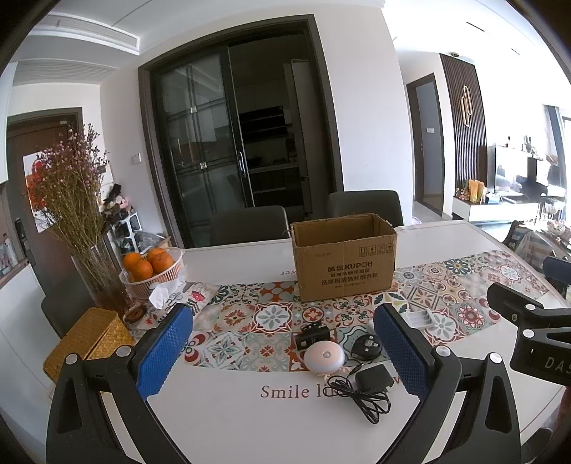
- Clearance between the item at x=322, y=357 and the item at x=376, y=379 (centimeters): 3.3 centimetres
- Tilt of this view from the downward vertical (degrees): 68°
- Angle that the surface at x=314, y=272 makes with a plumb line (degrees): 1°
